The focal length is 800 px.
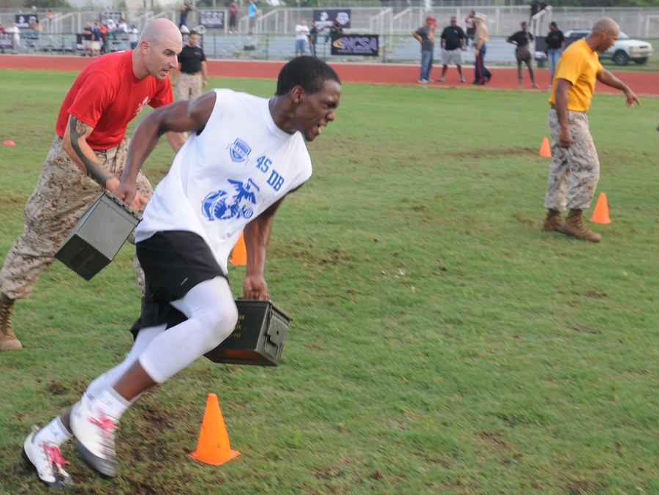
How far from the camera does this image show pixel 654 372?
16.4ft

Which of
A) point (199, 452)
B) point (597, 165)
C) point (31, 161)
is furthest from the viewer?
point (31, 161)

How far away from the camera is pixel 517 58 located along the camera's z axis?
25.0 m

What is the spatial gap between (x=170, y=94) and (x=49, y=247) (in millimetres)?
1268

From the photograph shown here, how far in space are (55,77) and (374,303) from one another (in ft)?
84.7

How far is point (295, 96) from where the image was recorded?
352 centimetres

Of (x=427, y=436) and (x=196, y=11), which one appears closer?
(x=427, y=436)

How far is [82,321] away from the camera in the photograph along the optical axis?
18.7 ft

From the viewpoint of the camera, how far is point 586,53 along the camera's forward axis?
806 centimetres

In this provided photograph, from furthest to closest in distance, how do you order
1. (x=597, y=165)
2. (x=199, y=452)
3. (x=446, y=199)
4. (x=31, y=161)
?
(x=31, y=161) > (x=446, y=199) > (x=597, y=165) > (x=199, y=452)

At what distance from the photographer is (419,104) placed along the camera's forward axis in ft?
69.3

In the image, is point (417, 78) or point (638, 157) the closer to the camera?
point (638, 157)

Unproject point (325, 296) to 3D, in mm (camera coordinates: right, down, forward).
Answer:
(-35, 393, 6359)

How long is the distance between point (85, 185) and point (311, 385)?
1.89 meters

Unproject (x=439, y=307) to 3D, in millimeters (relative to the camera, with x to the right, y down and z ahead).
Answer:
(849, 459, 6152)

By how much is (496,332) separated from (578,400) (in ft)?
3.68

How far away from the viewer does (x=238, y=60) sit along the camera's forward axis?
130 feet

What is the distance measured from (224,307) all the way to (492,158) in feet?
33.6

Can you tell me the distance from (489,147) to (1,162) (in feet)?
26.3

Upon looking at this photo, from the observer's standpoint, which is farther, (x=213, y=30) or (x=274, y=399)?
(x=213, y=30)

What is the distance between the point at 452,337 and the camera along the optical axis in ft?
18.1

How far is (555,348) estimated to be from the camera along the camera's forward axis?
536cm

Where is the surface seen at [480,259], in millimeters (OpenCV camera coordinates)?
(1416, 113, 7487)
